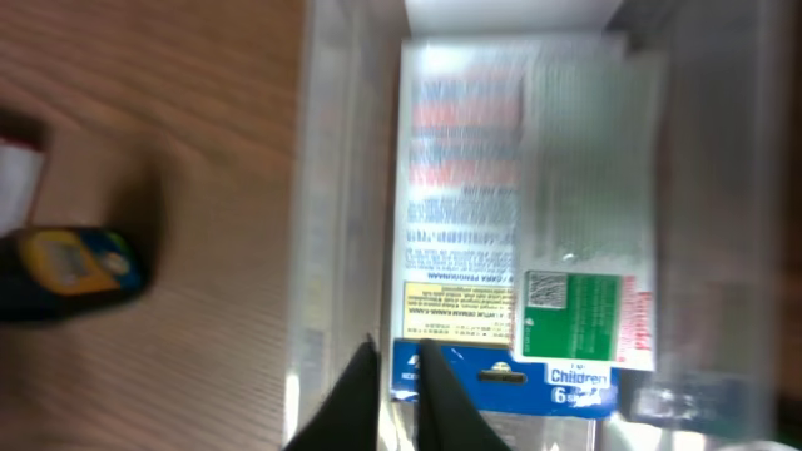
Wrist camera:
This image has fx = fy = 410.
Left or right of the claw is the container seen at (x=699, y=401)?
Should be right.
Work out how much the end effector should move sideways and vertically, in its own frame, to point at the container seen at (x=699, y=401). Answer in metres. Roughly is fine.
Go 0.15 metres to the right and 0.09 metres down.
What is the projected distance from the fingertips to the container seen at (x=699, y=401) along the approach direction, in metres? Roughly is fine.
The container seen at (x=699, y=401) is 0.07 metres ahead.
